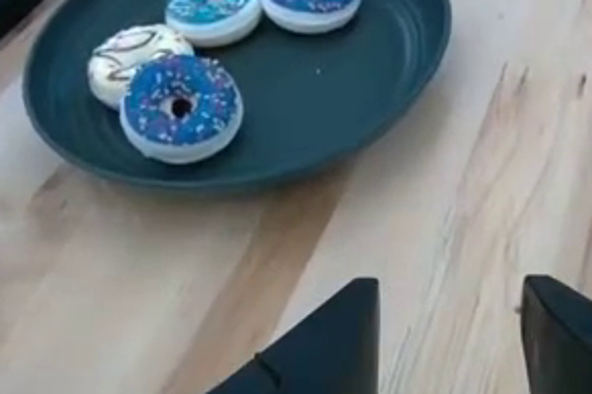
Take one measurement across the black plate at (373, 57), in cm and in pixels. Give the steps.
True size ≈ 18.9 cm
Edge pixels: (26, 110), (447, 1)
Apparent size = √((447 − 26)² + (110 − 1)²) = 435 px
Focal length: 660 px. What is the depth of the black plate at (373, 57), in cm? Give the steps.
Distance = focal length × true size / apparent size = 660 × 18.9 / 435 = 28.7 cm
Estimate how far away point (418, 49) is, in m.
0.304
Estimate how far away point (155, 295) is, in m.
0.243
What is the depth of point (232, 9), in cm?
31.8
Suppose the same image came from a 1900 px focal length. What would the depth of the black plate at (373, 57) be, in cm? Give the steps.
Distance = focal length × true size / apparent size = 1900 × 18.9 / 435 = 82.6 cm
